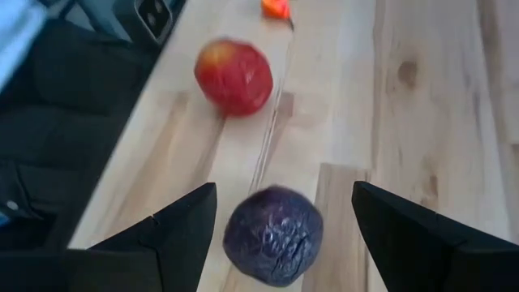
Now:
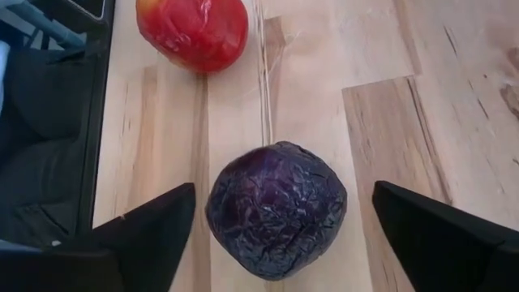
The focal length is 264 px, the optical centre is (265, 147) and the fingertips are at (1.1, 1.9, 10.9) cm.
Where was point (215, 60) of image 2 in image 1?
[239, 111]
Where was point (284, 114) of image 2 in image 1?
[274, 165]
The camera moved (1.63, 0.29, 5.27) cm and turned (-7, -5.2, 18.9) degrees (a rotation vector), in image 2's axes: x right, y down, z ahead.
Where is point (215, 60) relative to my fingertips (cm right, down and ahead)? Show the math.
Match in image 1: (239, 111)
Lens distortion: small
Corrected for the turn = (239, 111) rotated by (7, 5.2, -18.9) degrees = (247, 85)
Disparity in x = 247 - 215 = 32 px
Pixels from centre = 247 - 265 = -18 px
Depth = (focal length * move right - pixels from centre * move ahead) / disparity = (264 * 1.63 - (-18) * 5.27) / 32 = (430.32 - (-94.86)) / 32 = 525.18 / 32 = 16.4 cm
Right of the camera = (x - centre x) * depth / focal length = (215 - 265) * 16.4 / 264 = -3.1 cm
Down from the camera = (y - centre y) * depth / focal length = (60 - 147) * 16.4 / 264 = -5.4 cm
From the fingertips = (right, down, depth) - fingertips = (-3.1, -5.4, 16.4) - (1.1, 1.9, 10.9) = (-4.2, -7.3, 5.5) cm
Would closing now pinch that exact spot? no
